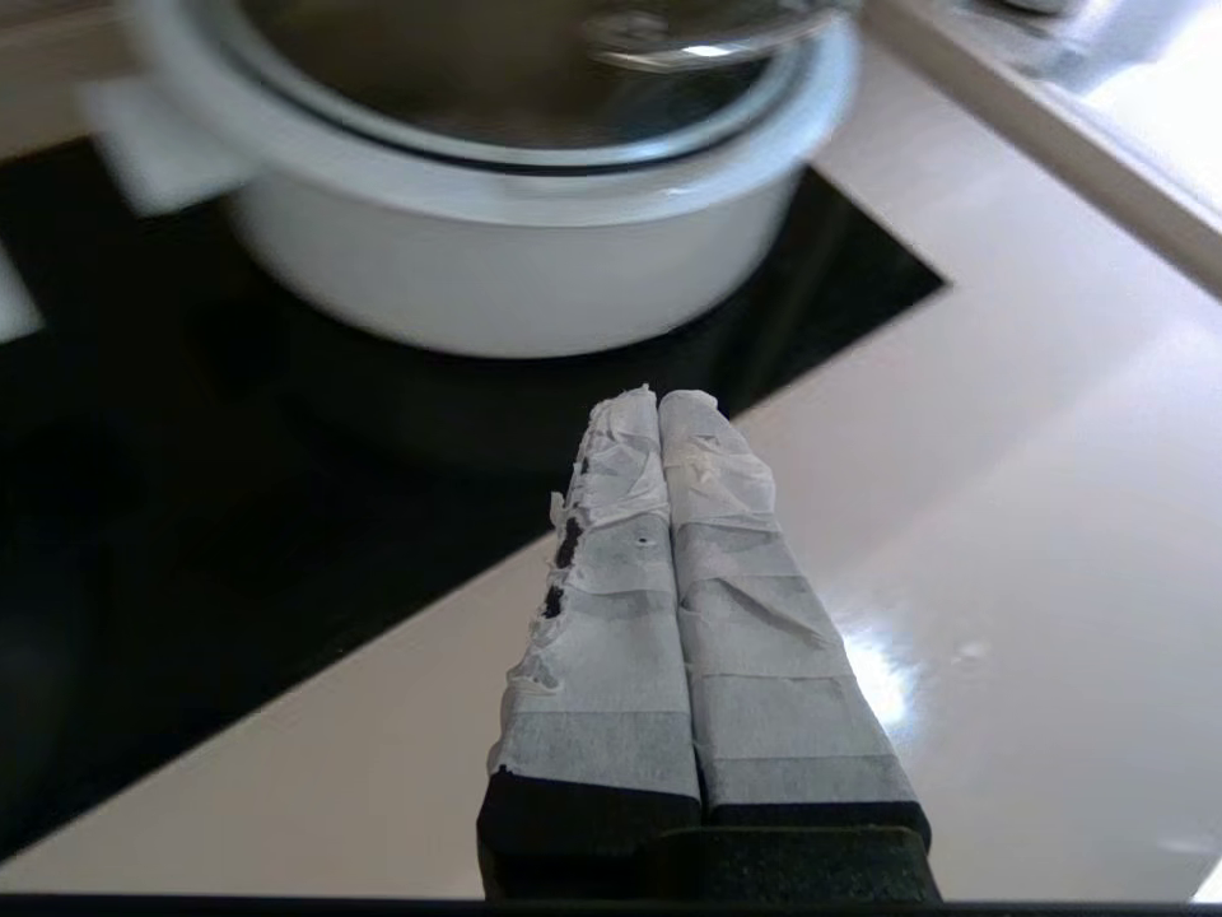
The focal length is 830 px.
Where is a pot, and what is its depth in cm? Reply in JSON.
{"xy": [499, 233], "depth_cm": 33.2}
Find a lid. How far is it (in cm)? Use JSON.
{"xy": [460, 78], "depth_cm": 49.3}
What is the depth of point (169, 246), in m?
0.428
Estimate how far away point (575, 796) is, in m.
0.072
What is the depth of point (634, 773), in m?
0.074
